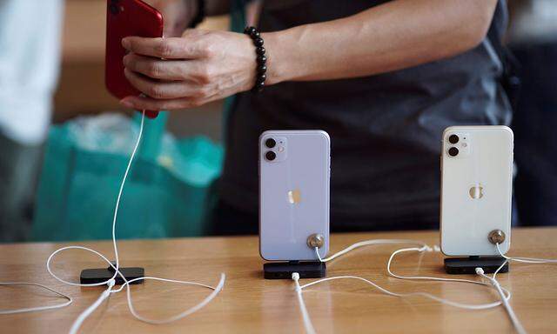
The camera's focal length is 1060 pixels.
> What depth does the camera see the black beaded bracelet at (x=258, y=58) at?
4.2 feet.
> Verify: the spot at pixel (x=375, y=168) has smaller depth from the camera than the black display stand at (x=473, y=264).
No.
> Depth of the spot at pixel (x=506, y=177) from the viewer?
4.1 feet.
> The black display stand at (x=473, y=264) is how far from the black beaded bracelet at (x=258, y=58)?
1.2 feet.
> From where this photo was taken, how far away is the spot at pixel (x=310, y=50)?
4.3 feet.
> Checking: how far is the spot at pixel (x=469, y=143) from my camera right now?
4.1 feet.
